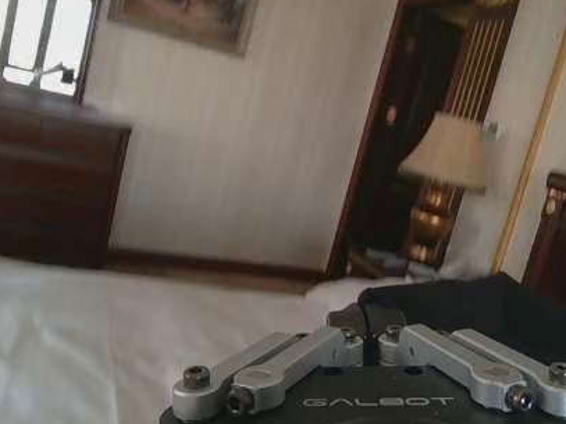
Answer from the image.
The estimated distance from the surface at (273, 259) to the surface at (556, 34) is 2.2 meters.
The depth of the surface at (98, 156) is 2.8 meters.
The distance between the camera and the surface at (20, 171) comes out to 2.7 meters.
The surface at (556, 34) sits 2.3 meters from the camera.
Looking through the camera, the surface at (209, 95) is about 3.4 meters away.
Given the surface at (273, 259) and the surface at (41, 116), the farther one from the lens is the surface at (273, 259).
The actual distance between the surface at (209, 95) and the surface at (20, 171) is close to 1.2 meters.
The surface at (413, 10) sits 3.4 meters from the camera.
